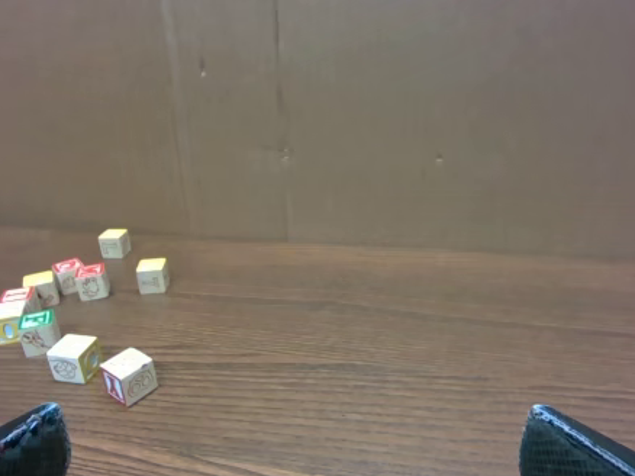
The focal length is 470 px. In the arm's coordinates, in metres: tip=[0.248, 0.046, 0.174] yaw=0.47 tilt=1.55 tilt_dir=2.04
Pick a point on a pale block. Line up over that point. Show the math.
Pale block: pixel (129, 376)
Spot straight below the gripper: below the picture
Offset right in the picture ~ -0.132 m
Offset up in the picture ~ 0.215 m
Picture right, in the arm's axes = (cos(yaw), sin(yaw)) = (cos(0.47), sin(0.47)) = (0.892, 0.453)
Picture up, in the arm's axes = (-sin(yaw), cos(yaw)) = (-0.453, 0.892)
Move = offset right * picture right + offset up * picture up = -0.132 * (0.892, 0.453) + 0.215 * (-0.453, 0.892) = (-0.215, 0.132) m
Goal = tip + move = (0.248, 0.046) + (-0.215, 0.132) = (0.033, 0.178) m
Distance to move = sqrt((-0.215)**2 + 0.132**2) = 0.252 m
Lined up already (within 0.02 m)? 0.252 >= 0.02, so no
